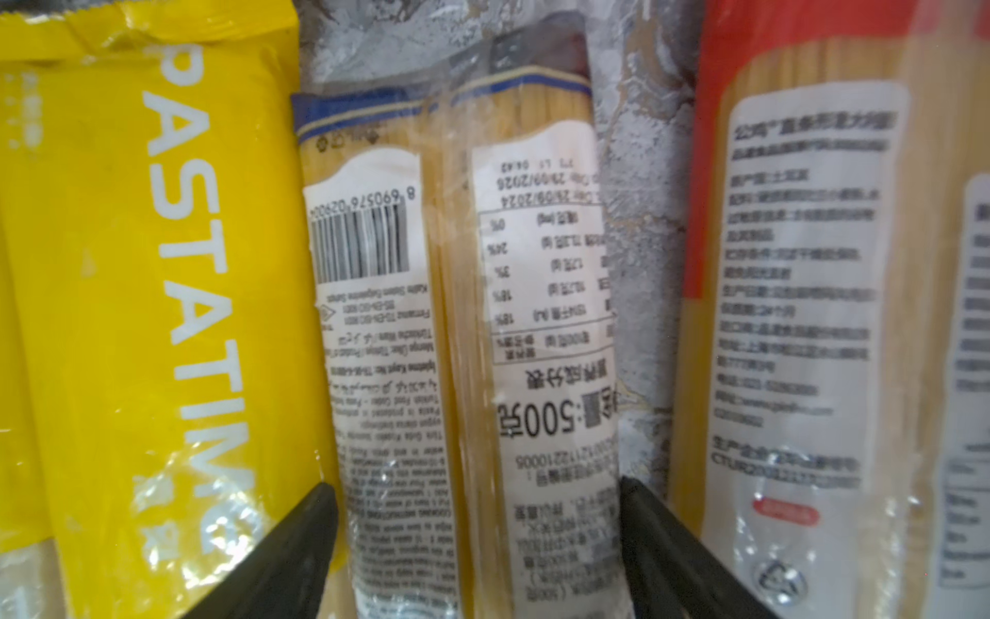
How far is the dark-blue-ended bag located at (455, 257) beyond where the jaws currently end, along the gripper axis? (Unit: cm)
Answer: 1.9
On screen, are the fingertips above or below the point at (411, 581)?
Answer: above
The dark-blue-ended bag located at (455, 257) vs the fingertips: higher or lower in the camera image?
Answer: higher
